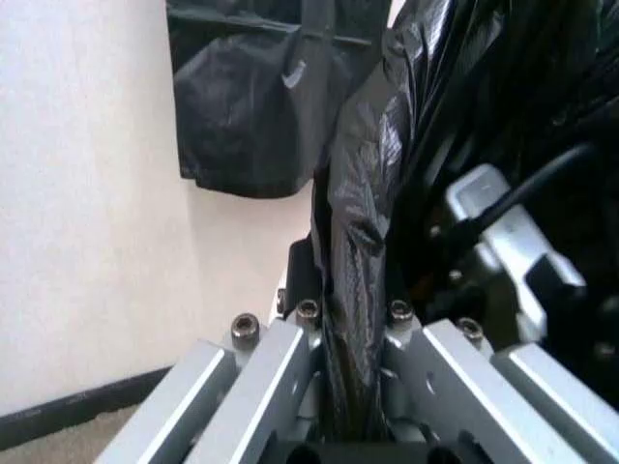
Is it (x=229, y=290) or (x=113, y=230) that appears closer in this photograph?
(x=113, y=230)

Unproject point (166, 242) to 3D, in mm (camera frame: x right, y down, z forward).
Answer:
(-210, 9, 461)

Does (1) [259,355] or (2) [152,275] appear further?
(2) [152,275]

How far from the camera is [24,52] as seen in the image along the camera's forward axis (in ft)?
1.024

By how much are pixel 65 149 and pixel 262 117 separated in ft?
0.785

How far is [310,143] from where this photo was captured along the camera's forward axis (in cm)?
38.9

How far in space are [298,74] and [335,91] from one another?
0.295ft

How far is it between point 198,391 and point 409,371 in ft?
0.187

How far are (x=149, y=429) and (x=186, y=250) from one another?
1.462 feet

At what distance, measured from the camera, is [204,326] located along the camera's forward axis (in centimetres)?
56.0

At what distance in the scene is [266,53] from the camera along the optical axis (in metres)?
0.315

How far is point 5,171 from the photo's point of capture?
347 mm

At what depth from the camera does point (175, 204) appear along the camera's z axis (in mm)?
443

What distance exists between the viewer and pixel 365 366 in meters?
0.088

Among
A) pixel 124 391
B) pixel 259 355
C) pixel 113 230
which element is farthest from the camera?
pixel 124 391

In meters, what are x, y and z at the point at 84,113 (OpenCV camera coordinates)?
(-0.257, -0.103, 0.354)

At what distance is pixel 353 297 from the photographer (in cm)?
9.3
